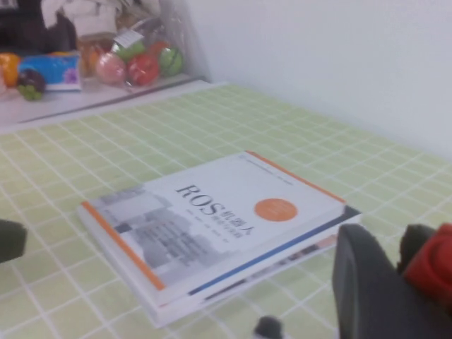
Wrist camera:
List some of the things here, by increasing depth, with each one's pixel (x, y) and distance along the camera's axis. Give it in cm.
- white book: [186, 235], 45.9 cm
- purple eggplant: [31, 84], 98.2 cm
- pink fruit: [110, 68], 108.5 cm
- green fruit: [126, 54], 110.5 cm
- clear plastic bag: [144, 53], 112.9 cm
- green fruit: [171, 60], 117.7 cm

